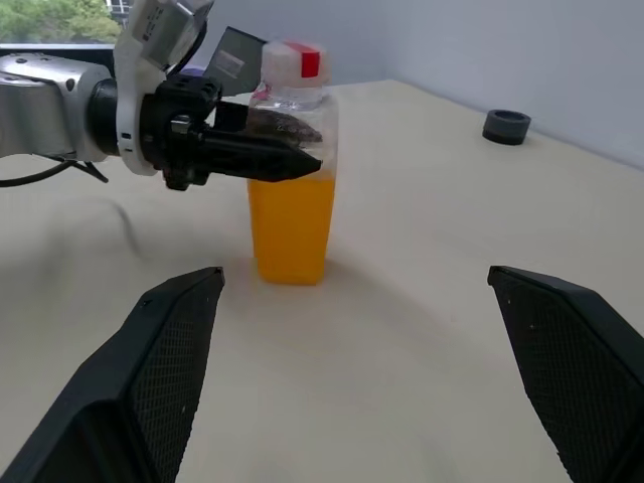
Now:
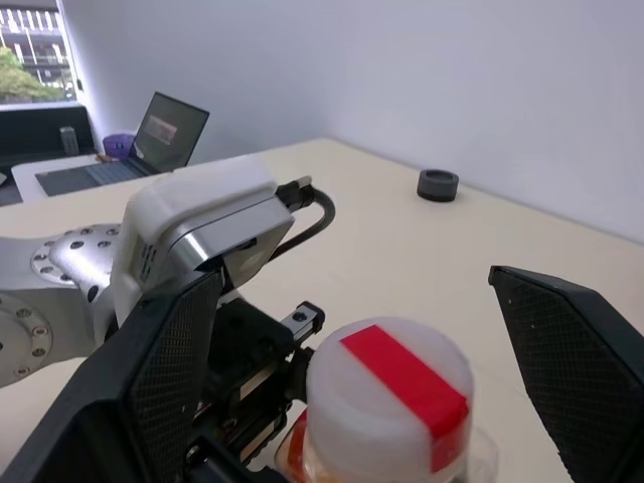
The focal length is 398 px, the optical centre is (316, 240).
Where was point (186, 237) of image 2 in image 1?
moved
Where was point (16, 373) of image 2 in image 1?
moved
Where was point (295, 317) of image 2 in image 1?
moved
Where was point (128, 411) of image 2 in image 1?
on the gripper
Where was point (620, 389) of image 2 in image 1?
on the gripper
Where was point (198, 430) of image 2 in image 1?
moved
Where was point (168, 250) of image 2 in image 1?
moved
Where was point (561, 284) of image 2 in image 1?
on the gripper
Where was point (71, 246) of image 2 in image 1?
moved
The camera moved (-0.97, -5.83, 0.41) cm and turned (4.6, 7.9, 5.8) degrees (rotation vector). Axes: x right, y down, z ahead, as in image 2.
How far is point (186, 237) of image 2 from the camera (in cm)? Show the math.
Match in image 1: it moved, so can't triangulate
Estimated depth ≈ 10.9 cm
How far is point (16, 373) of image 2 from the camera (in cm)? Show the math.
Match in image 1: it moved, so can't triangulate
Estimated depth ≈ 17.7 cm
